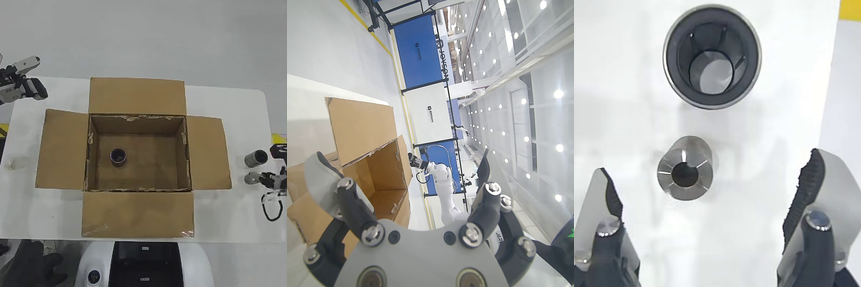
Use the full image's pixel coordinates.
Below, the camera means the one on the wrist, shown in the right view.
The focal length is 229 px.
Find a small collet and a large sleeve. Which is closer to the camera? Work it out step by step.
Small collet: at (683, 175), depth ≈ 15.4 cm
Large sleeve: at (713, 57), depth ≈ 17.8 cm
Comparison: 15.4 < 17.8
Closer to the camera: small collet
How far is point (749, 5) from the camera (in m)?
0.167
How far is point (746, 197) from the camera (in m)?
0.210
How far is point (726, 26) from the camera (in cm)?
11.2
